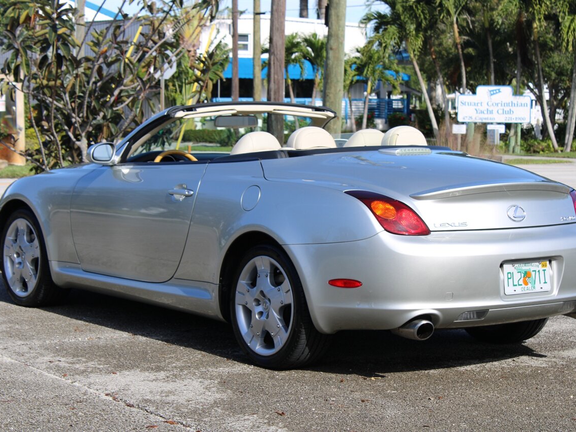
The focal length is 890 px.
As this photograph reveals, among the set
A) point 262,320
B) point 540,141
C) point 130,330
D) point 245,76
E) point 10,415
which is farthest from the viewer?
point 245,76

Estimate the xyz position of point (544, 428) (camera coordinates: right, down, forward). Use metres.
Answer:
(1.12, 0.93, 3.88)

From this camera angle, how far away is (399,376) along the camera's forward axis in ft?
15.7

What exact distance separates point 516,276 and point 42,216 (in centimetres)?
355

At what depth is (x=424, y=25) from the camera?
112 ft

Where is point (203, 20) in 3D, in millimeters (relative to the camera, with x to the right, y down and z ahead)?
(-1379, -3164, 14498)

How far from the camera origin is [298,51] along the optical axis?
167 ft

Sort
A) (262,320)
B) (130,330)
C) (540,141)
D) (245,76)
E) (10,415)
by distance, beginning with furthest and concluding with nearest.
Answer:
1. (245,76)
2. (540,141)
3. (130,330)
4. (262,320)
5. (10,415)

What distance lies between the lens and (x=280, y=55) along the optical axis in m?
17.4

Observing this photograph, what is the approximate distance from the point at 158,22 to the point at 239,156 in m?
8.29

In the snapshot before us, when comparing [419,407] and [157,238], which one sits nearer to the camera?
[419,407]

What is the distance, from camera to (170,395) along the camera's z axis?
4.39m

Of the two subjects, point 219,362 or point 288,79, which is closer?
point 219,362

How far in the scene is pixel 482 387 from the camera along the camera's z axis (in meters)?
4.55

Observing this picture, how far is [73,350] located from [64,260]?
1.16m

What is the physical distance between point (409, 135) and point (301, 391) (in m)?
2.12

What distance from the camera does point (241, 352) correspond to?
5.31 metres

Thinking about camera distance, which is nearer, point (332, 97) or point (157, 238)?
point (157, 238)

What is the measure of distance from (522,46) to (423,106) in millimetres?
17221

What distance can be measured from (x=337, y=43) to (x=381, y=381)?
9025mm

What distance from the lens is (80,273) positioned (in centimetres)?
623

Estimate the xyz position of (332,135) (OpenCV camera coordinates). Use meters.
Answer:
(0.31, -0.56, 6.28)

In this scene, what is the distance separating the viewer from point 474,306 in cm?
445
